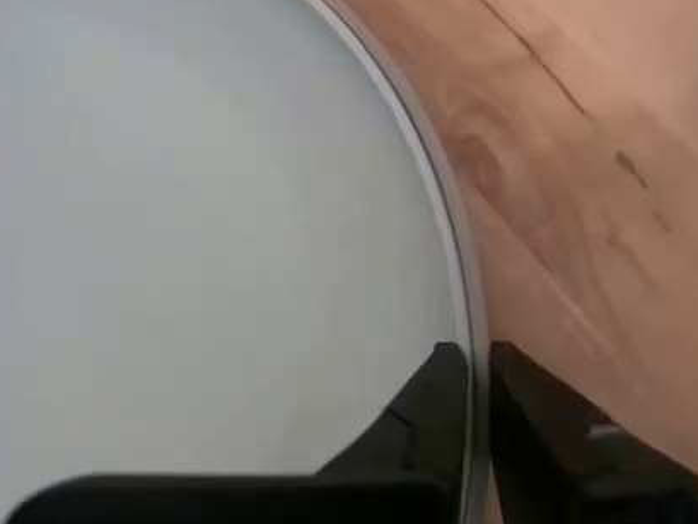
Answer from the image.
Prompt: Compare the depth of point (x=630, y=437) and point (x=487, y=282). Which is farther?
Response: point (x=487, y=282)

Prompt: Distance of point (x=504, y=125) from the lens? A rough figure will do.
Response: 5 inches

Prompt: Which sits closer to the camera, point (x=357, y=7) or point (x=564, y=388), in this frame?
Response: point (x=564, y=388)

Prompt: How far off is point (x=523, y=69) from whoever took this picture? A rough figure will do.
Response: 5 inches

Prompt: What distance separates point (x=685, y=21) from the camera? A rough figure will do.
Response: 5 inches

